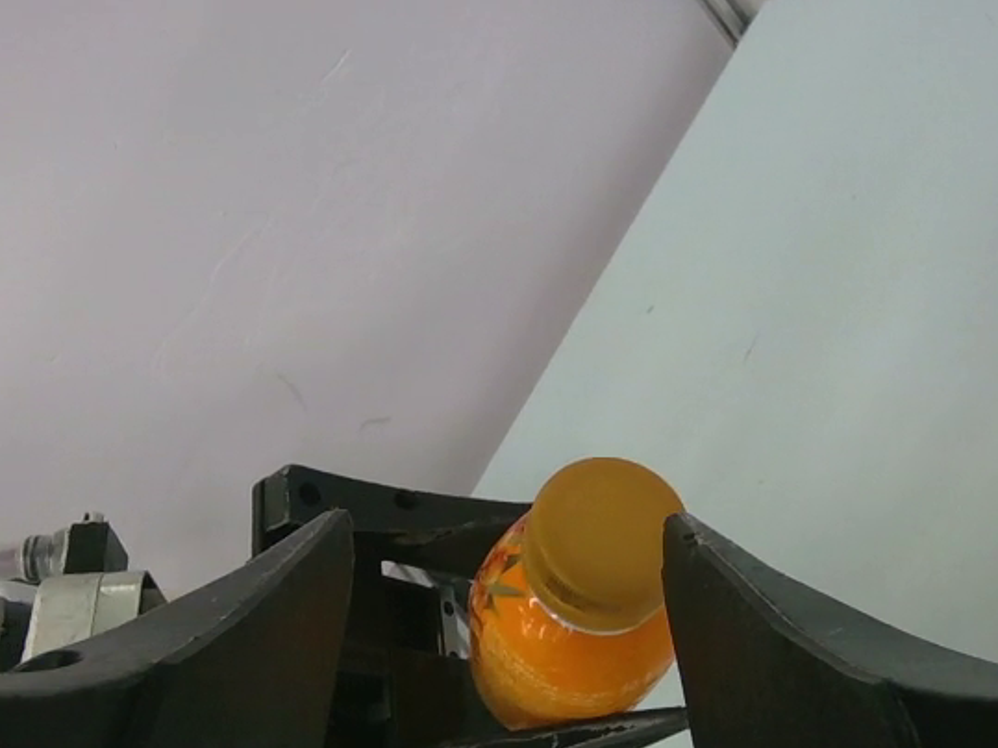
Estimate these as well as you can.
The cap at (x=602, y=539) is positioned to the gripper's right.
Ignoring sideways offset, the cap at (x=602, y=539) is ahead of the fingertips along the approach axis by 0.012 m.
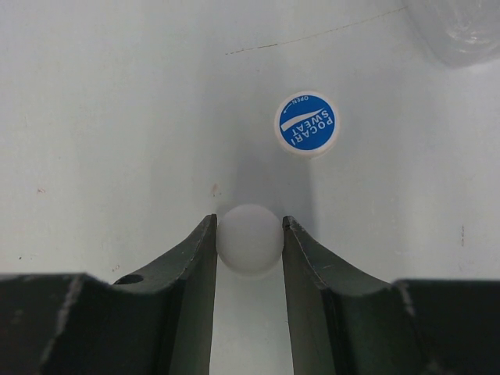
The blue cap at (x=307, y=123) is positioned to the gripper's right.
Ignoring sideways offset, the blue cap at (x=307, y=123) is ahead of the fingertips along the approach axis by 0.028 m.
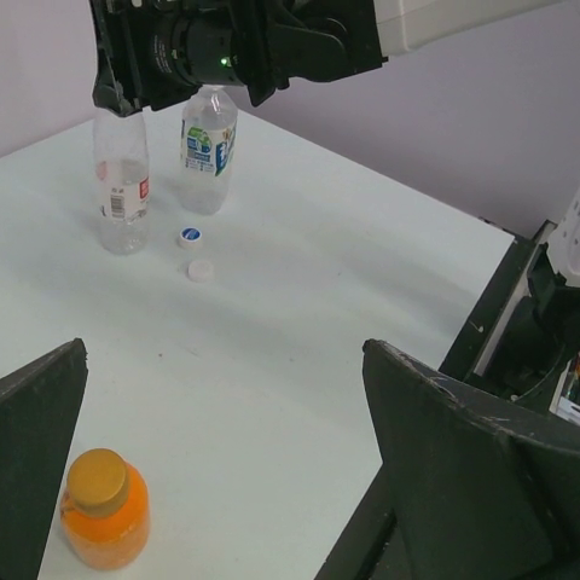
The orange bottle at (x=104, y=526) is positioned to the gripper's left.
Ignoring sideways offset, the red-label bottle at (x=122, y=193) is ahead of the fingertips along the approach axis by 0.360 m.
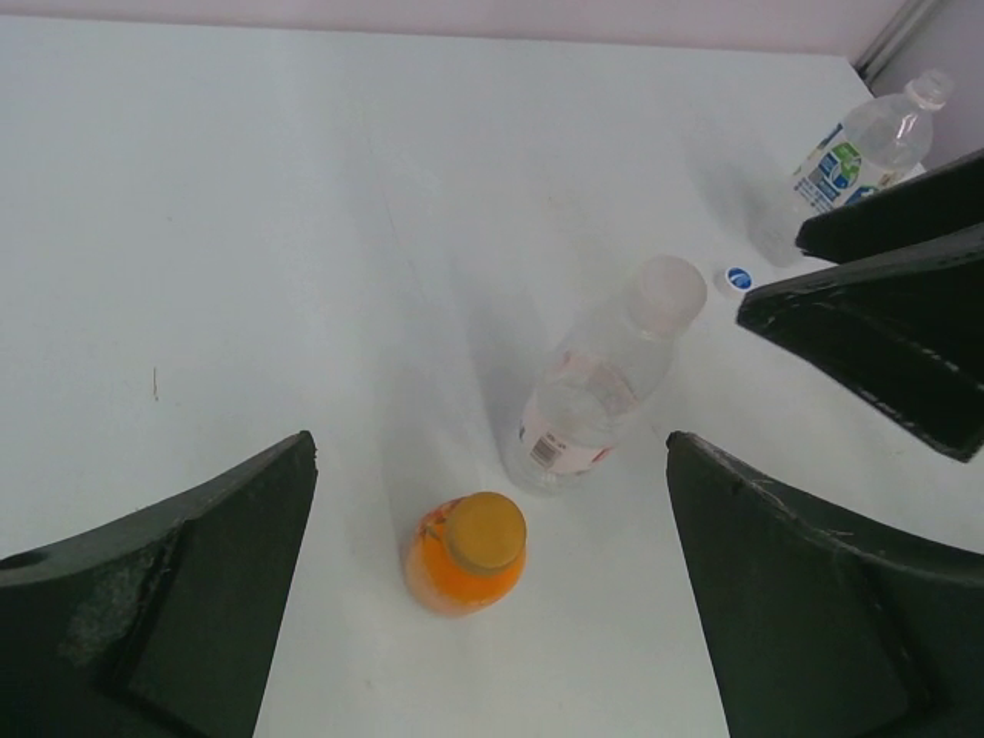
The orange bottle at (x=466, y=557) is positioned to the gripper's left.
Ignoring sideways offset, the orange bottle at (x=466, y=557) is ahead of the fingertips along the approach axis by 0.036 m.
